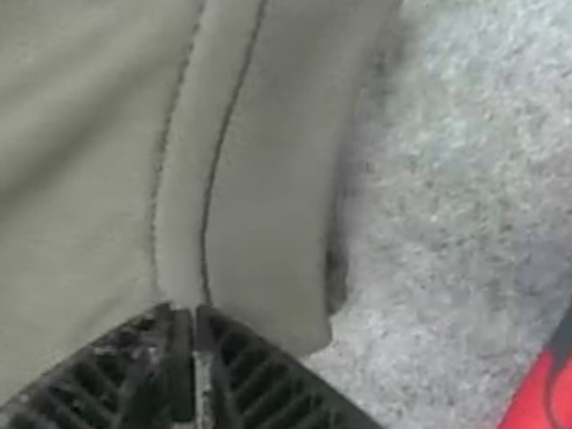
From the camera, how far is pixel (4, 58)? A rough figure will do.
Somewhere near 128 mm.
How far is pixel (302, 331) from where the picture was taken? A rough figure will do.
Looks like 149 mm.
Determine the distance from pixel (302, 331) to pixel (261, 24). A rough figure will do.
55 mm
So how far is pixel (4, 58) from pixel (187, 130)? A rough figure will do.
Around 30 mm, point to point.
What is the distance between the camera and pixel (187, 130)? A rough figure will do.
Around 135 mm.
